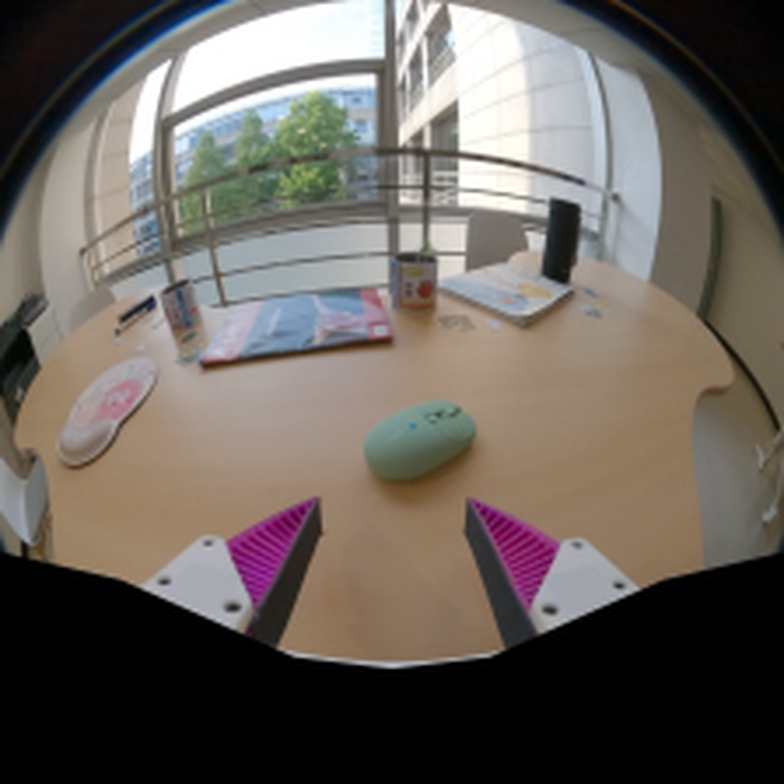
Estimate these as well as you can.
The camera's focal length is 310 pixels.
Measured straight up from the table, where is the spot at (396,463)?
Measured up from the table, the spot at (396,463) is at 0.8 in.
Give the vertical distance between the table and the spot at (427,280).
Relative to the table, the height of the spot at (427,280) is 2.2 in.
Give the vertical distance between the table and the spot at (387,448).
Relative to the table, the height of the spot at (387,448) is 1.0 in.
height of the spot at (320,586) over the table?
The spot at (320,586) is 0.0 in above the table.
